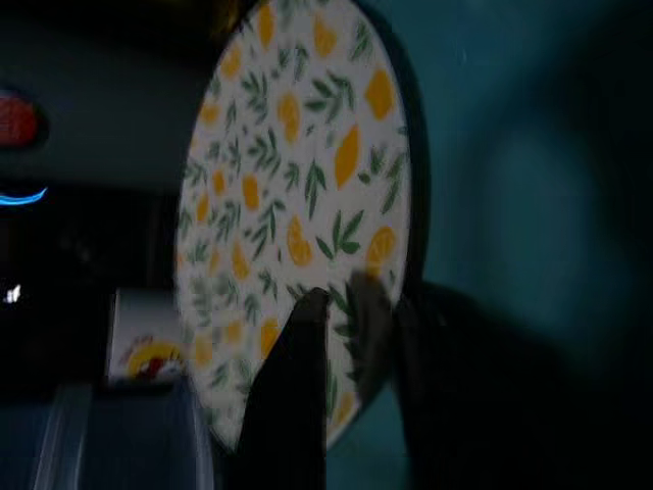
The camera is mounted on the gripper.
Seen from the camera, the spot at pixel x=497, y=99 lies at a depth of 9.2 cm.
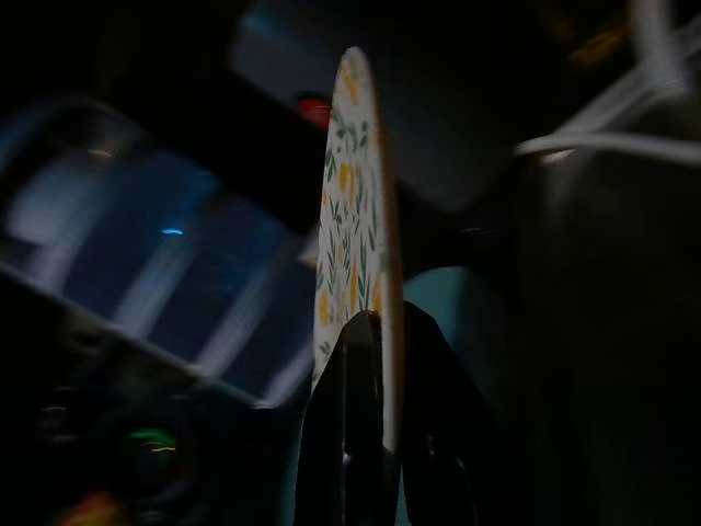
Seen from the camera, the spot at pixel x=670, y=47 lies at a depth of 30.3 cm.
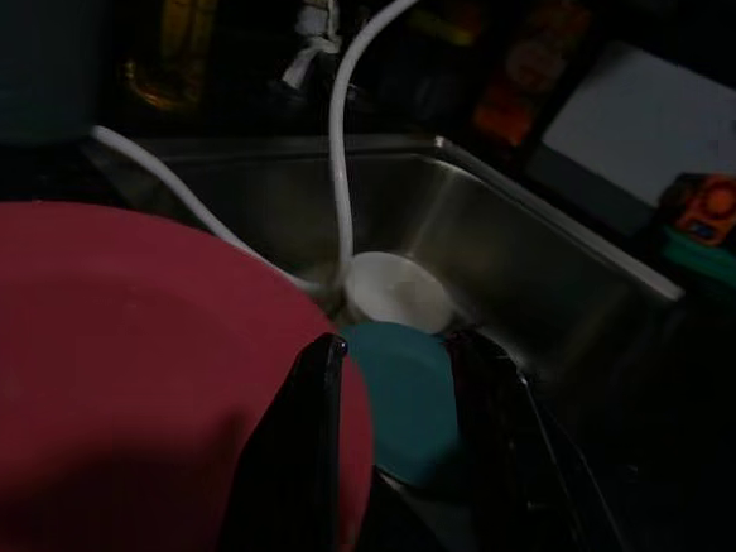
Seen from the camera, the spot at pixel x=129, y=195 lies at a depth of 36.7 cm.
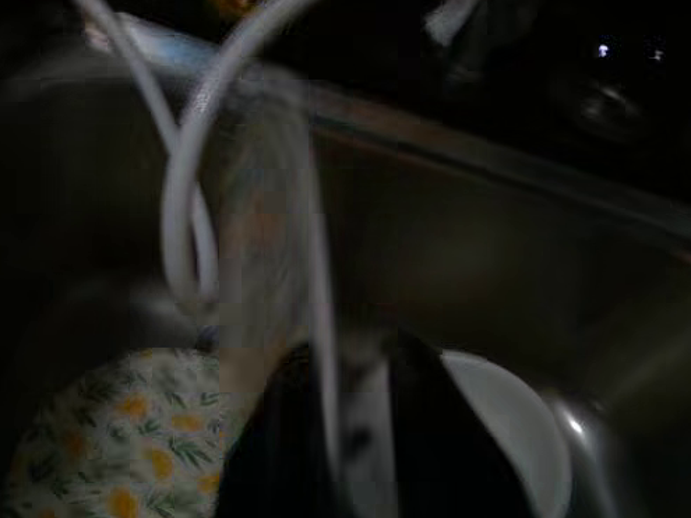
Seen from the camera, the spot at pixel x=609, y=298 lies at a depth of 41.1 cm.
